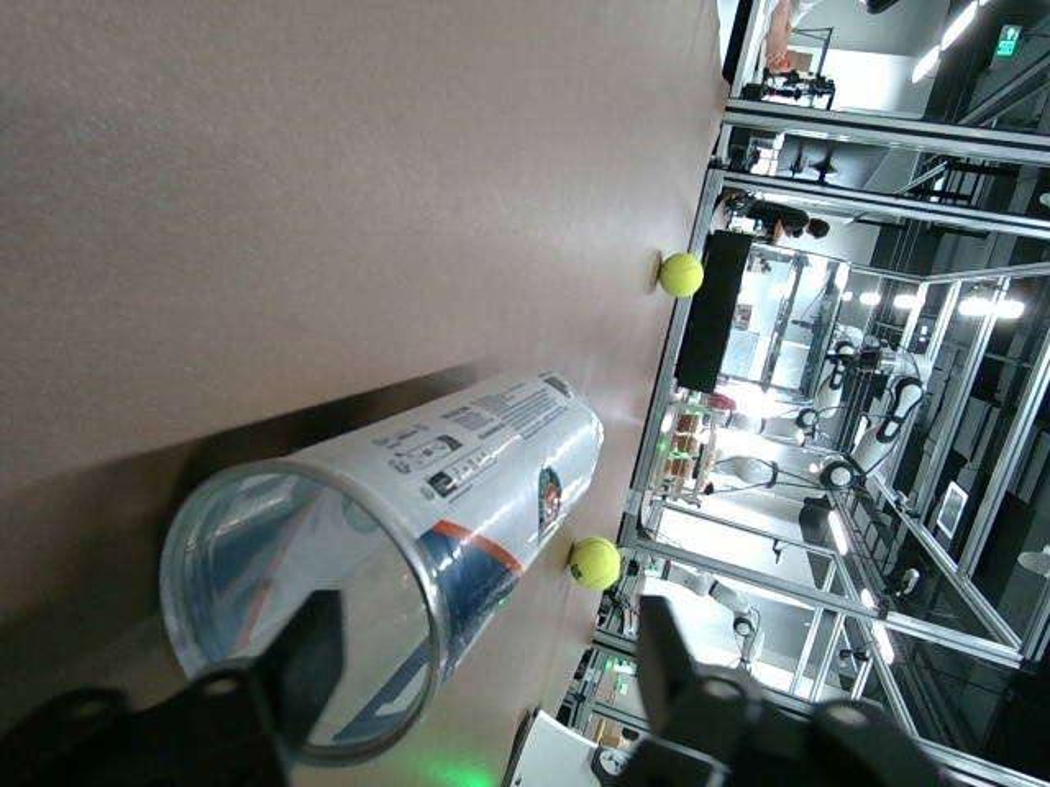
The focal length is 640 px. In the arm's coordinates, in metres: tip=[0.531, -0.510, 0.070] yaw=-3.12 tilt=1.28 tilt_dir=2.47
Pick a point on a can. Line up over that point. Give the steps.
Can: pixel (420, 512)
Where the gripper would land: (467, 632)
Gap right in the image ≈ 0.011 m, after correcting for the viewing angle (in raw pixels, the point is left of the landing spot)
Gap up in the image ≈ 0.031 m
Image right, in the arm's axes = (cos(yaw), sin(yaw)) = (cos(-3.12), sin(-3.12)) = (-1.000, -0.022)
Image up, in the arm's axes = (-sin(yaw), cos(yaw)) = (0.022, -1.000)
Move = gap right * image right + gap up * image up = 0.011 * (-1.000, -0.022) + 0.031 * (0.022, -1.000) = (-0.010, -0.031) m
Target = tip + move = (0.531, -0.510) + (-0.010, -0.031) = (0.521, -0.541) m
Distance to move = sqrt((-0.010)^2 + (-0.031)^2) = 0.033 m
Already lined up (within 0.02 m)? 0.033 >= 0.02, so no
